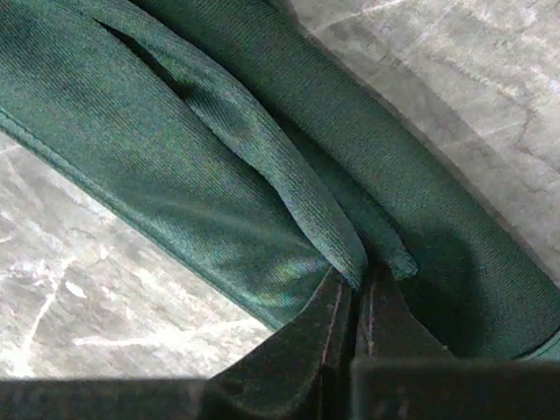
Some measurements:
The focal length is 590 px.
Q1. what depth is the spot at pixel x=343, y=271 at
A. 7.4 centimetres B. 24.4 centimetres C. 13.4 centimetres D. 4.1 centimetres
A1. C.

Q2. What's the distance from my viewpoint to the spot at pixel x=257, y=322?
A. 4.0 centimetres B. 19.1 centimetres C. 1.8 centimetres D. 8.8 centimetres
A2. B.

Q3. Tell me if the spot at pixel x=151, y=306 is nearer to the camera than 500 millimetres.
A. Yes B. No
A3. A.

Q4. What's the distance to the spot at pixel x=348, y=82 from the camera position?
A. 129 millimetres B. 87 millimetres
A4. A.

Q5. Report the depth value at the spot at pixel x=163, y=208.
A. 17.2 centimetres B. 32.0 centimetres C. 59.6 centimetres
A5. A.

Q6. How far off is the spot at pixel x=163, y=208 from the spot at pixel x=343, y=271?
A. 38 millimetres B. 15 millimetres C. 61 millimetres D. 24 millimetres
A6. C.

